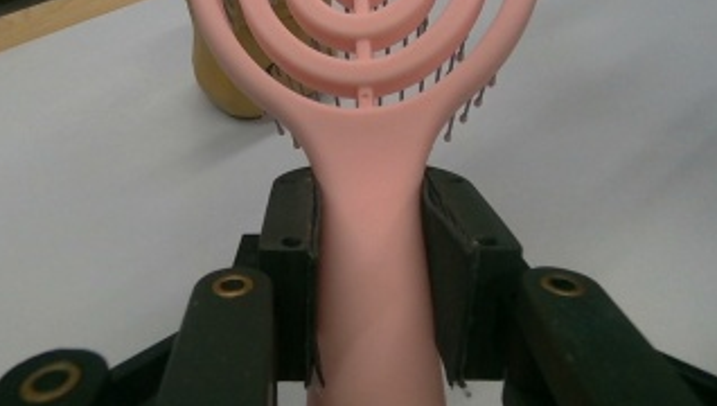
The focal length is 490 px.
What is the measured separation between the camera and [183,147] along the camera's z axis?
0.26 m

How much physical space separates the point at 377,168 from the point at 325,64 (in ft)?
0.07

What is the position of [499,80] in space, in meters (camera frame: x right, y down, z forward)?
(0.085, -0.075, 0.302)

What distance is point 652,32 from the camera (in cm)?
33.5

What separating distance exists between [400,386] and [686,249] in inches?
8.09

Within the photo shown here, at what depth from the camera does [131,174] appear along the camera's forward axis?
24.9 centimetres

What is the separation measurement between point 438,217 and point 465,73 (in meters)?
0.03

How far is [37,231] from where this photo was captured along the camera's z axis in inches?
8.87

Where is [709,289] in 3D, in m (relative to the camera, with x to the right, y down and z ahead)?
(0.145, 0.036, 0.217)

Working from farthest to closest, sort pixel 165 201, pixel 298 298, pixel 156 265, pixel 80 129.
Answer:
pixel 80 129, pixel 165 201, pixel 156 265, pixel 298 298

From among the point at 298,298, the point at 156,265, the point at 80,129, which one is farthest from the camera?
the point at 80,129

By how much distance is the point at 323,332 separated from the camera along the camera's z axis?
8.1cm

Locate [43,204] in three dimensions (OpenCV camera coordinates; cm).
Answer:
(-16.0, 0.1, 23.5)

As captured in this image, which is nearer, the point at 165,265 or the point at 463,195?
the point at 463,195

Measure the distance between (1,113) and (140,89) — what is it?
0.278 ft

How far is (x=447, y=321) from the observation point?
0.248ft

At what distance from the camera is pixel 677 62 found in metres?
0.32

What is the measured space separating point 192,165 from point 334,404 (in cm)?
20.1

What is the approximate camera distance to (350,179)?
8.6cm

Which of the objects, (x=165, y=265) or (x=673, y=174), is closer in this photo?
(x=165, y=265)

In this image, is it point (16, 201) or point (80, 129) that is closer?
point (16, 201)

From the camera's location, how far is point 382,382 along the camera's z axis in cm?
7.8

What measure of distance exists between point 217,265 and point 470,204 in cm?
16.2
